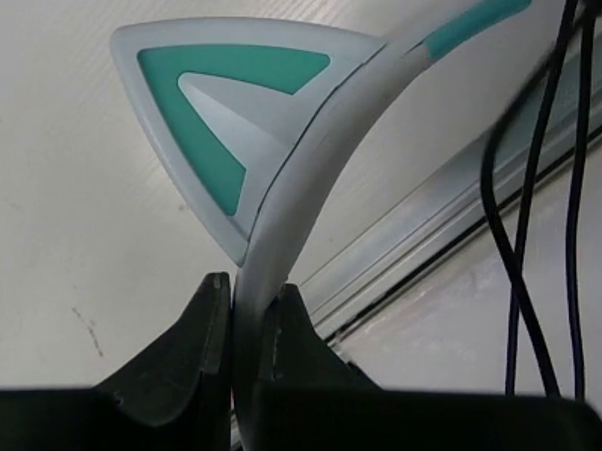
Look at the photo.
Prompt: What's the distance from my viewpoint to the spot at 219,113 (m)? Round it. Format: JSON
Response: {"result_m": 0.12}

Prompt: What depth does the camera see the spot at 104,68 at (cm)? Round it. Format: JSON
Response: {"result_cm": 33}

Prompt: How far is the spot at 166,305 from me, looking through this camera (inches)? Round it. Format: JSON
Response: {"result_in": 15}

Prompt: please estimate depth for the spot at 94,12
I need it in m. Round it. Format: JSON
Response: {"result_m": 0.32}

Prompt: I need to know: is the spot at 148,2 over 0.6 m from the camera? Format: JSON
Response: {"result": false}

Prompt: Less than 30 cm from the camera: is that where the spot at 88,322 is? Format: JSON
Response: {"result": false}

